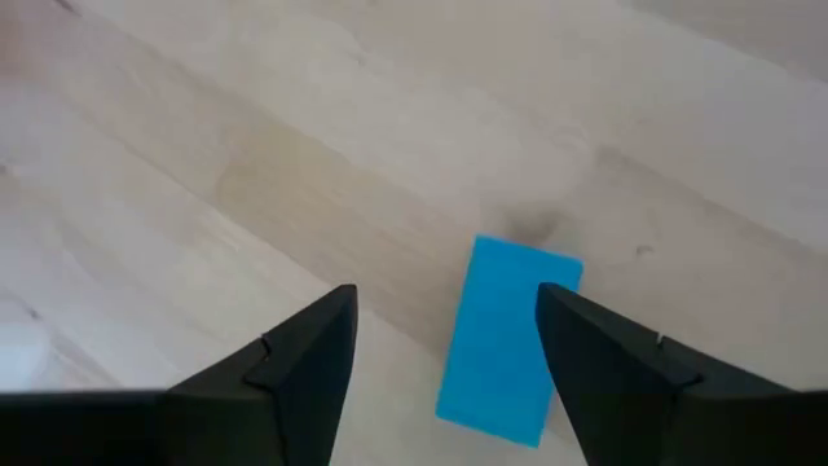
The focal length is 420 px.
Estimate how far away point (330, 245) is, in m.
0.17
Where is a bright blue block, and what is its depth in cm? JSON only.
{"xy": [503, 338], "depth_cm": 13.0}
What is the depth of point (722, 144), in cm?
13.5
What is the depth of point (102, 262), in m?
0.20
